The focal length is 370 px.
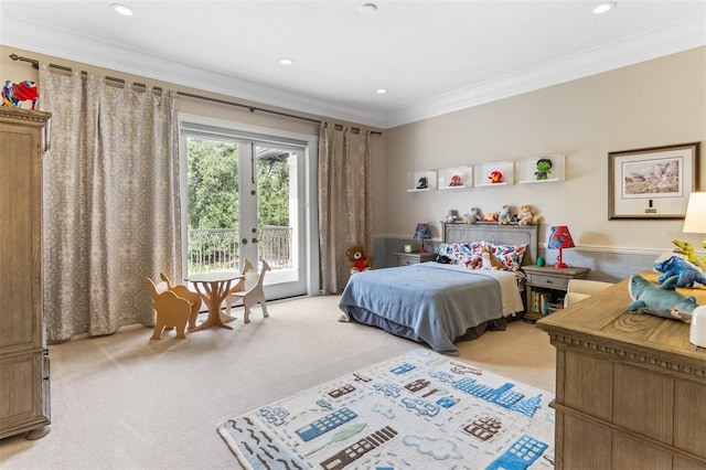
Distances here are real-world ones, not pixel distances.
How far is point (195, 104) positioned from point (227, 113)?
0.38 m

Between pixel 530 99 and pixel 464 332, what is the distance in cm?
292

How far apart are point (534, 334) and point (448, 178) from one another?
2.46 meters

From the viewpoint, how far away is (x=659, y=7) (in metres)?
2.97

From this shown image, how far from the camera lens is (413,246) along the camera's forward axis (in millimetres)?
5633

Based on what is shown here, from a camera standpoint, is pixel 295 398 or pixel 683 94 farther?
pixel 683 94

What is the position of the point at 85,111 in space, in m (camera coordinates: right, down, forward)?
(-2.60, -1.20, 3.57)

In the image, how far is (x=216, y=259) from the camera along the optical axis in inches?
182

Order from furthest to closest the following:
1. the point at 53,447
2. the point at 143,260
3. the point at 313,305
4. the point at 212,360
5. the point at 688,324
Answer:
1. the point at 313,305
2. the point at 143,260
3. the point at 212,360
4. the point at 53,447
5. the point at 688,324

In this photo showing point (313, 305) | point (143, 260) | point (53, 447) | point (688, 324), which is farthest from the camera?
point (313, 305)

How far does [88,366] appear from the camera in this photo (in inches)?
115

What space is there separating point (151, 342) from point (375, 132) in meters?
4.37

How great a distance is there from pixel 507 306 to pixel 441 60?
8.92 feet

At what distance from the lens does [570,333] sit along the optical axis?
1035 millimetres

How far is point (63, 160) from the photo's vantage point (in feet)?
11.3

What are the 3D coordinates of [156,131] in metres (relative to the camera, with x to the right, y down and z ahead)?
(-2.11, -1.10, 3.94)

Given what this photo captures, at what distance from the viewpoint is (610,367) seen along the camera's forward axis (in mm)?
980

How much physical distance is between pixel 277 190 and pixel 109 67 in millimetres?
2305

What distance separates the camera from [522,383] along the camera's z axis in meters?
2.59

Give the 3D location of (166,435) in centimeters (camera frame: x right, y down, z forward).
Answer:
(-102, 110, 201)

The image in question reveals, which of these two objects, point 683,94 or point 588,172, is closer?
point 683,94

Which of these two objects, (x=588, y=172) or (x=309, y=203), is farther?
(x=309, y=203)

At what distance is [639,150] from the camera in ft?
11.7
